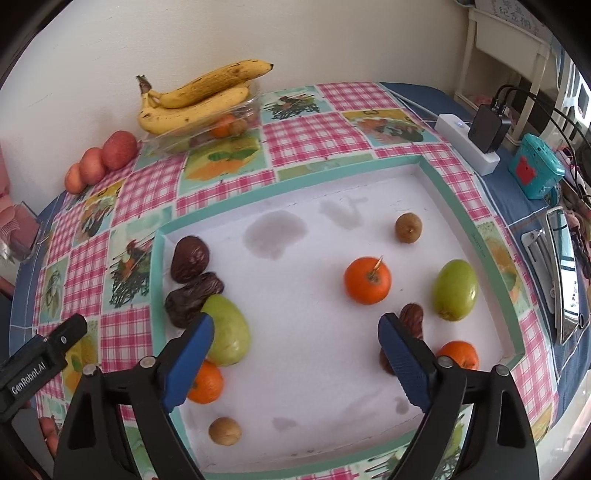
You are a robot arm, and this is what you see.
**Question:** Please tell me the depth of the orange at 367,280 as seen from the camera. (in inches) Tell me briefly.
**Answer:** 6 in or so.

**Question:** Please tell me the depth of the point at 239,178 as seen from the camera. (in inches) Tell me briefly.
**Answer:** 9 in or so.

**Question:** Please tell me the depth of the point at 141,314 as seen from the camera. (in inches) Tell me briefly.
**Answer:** 7 in or so.

